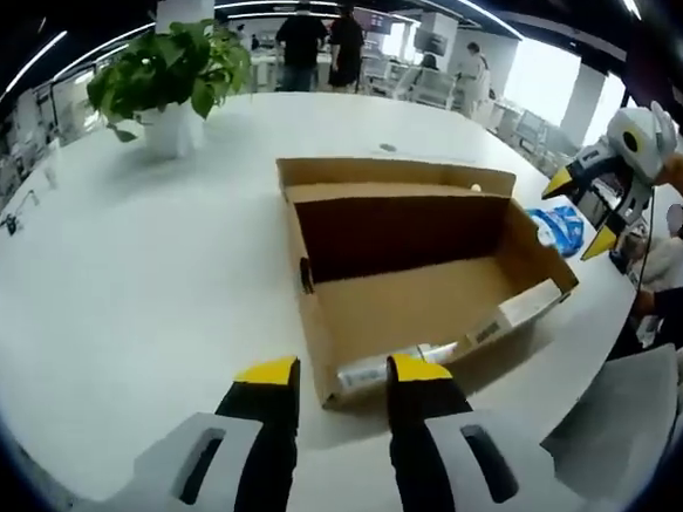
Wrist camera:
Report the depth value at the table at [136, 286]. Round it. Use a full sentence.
In this image, the depth of the table at [136, 286] is roughly 22 centimetres.
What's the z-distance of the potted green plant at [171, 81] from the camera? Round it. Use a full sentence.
The distance between the camera and the potted green plant at [171, 81] comes out to 26 centimetres.
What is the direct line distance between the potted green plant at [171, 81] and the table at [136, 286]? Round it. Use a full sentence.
Measured in 3D, the distance from the potted green plant at [171, 81] to the table at [136, 286] is 34 centimetres.
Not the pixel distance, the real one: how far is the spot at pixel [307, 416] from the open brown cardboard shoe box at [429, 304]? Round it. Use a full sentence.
The spot at pixel [307, 416] and the open brown cardboard shoe box at [429, 304] sit about 17 centimetres from each other.
